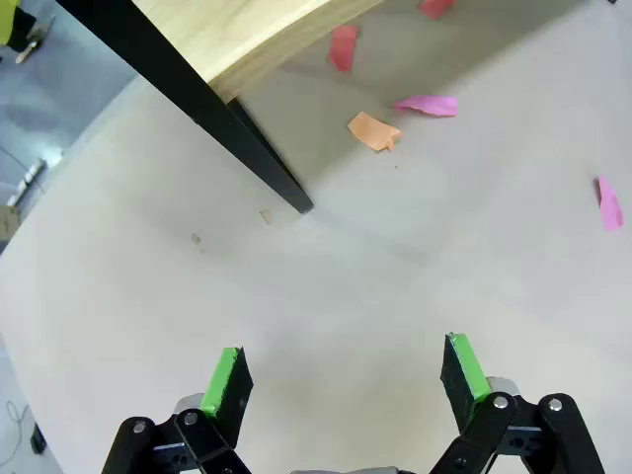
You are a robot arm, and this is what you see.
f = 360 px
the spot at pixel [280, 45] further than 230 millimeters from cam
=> No.
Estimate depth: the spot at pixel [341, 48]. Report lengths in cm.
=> Roughly 26.8 centimeters.
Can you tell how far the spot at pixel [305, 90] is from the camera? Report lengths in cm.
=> Roughly 26.9 centimeters.
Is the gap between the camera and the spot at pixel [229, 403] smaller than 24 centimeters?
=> Yes.
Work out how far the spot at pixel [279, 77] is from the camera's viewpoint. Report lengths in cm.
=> Roughly 27.5 centimeters.
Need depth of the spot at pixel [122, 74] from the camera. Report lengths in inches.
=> Roughly 57.0 inches.
